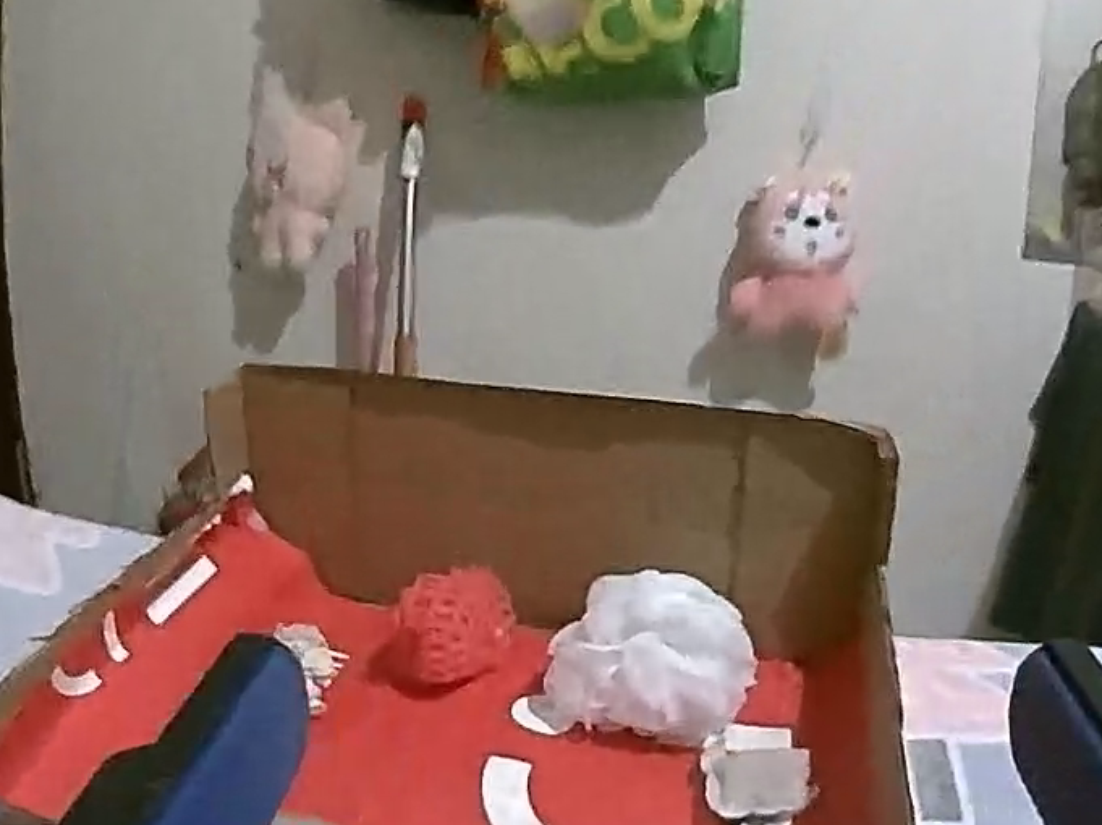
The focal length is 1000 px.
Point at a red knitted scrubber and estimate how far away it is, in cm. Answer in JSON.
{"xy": [458, 620], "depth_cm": 45.8}
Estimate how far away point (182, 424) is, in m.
1.64
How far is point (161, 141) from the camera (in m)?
1.50
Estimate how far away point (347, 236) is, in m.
1.50
